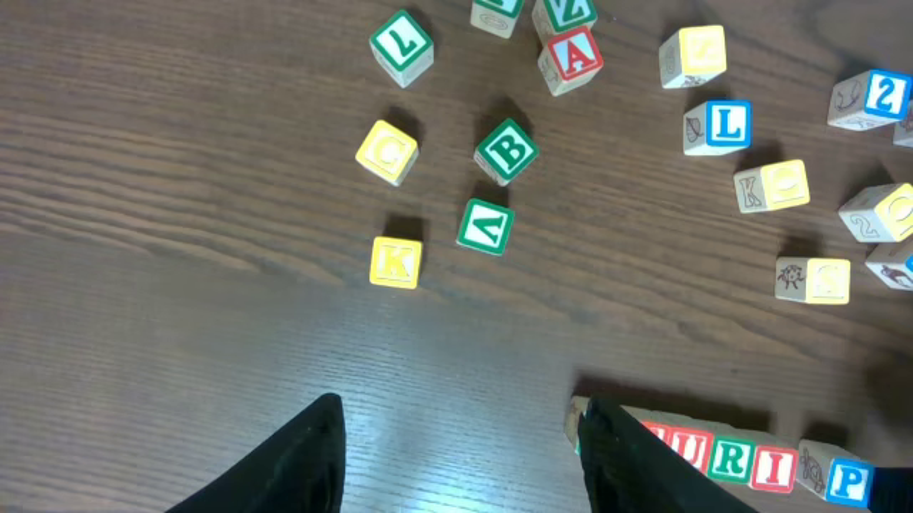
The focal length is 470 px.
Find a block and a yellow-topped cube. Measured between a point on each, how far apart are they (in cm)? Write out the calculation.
Block: at (401, 42), depth: about 29.1 cm
Yellow-topped cube: at (388, 151), depth: about 29.3 cm
Difference across the image: about 7.0 cm
Depth difference = 29.3 - 29.1 = 0.2 cm
Straight-line distance = sqrt(difference across the image^2 + depth difference^2) = sqrt(7.0^2 + 0.2^2) = 7.0 cm
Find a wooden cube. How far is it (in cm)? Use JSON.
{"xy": [692, 50], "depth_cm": 29.9}
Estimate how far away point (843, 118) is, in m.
0.322
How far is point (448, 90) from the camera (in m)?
0.323
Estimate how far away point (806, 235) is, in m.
0.336
